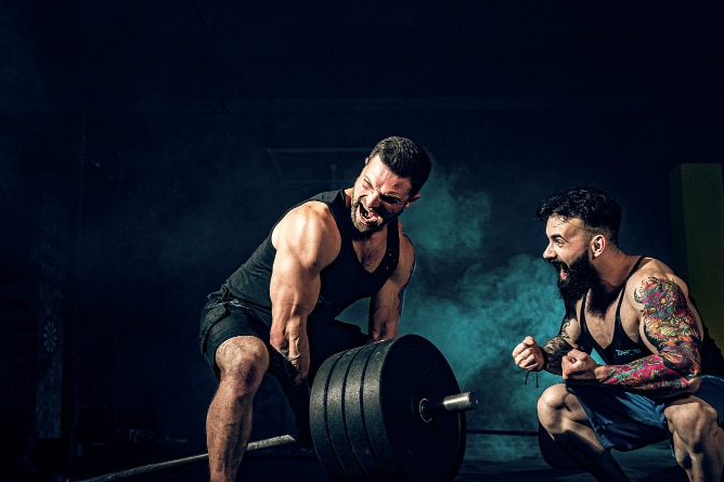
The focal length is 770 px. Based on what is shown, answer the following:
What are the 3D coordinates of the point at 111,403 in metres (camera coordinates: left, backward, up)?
(2.06, -6.34, -1.34)

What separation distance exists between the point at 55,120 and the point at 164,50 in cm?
97

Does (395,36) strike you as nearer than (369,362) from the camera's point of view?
No

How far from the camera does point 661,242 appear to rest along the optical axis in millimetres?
7743

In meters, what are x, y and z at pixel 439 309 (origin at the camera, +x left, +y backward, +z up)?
(-0.84, -8.29, -0.74)

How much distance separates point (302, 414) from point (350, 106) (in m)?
3.63

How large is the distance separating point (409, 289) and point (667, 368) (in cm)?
644

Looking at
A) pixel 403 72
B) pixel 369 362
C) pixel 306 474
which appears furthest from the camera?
pixel 403 72

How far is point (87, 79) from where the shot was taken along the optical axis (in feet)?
16.9

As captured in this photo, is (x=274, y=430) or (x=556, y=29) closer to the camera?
(x=556, y=29)

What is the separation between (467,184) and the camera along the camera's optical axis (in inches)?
320

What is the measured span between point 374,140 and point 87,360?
3348mm

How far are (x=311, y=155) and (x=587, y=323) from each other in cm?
534

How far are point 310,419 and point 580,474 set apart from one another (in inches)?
110

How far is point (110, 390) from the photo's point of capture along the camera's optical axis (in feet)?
21.0

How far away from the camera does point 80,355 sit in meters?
7.17

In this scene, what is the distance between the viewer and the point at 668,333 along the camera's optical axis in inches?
80.9

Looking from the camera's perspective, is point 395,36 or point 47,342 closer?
point 395,36

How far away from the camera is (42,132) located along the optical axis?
215 inches

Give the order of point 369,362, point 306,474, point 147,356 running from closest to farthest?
point 369,362, point 306,474, point 147,356

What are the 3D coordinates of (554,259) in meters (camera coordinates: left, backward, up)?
(-0.59, -2.33, -0.06)

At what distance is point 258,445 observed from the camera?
226 cm

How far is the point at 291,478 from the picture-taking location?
4.31 metres
